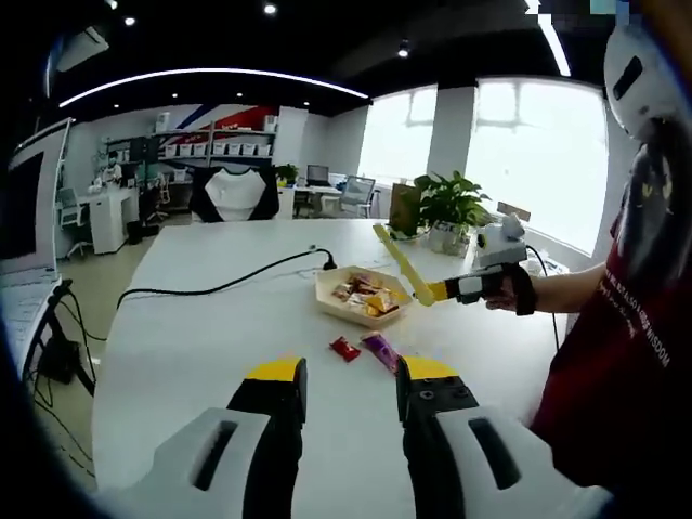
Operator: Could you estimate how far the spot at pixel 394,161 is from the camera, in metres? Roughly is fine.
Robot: 3.3 m.
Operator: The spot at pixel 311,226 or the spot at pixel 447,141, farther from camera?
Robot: The spot at pixel 447,141.
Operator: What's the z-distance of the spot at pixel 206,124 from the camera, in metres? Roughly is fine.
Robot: 3.5 m.
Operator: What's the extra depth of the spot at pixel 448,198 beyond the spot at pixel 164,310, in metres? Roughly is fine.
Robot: 0.6 m.
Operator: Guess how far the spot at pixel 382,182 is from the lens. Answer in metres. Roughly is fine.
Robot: 3.6 m.
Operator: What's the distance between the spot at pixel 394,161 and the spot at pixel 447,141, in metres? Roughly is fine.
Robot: 1.1 m.
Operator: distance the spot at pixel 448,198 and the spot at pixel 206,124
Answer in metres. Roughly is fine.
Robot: 5.0 m.
